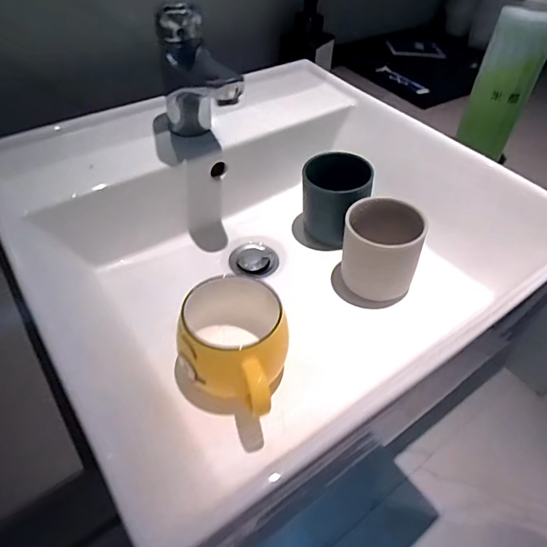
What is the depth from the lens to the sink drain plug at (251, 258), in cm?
54.7
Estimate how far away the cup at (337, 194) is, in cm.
53.2
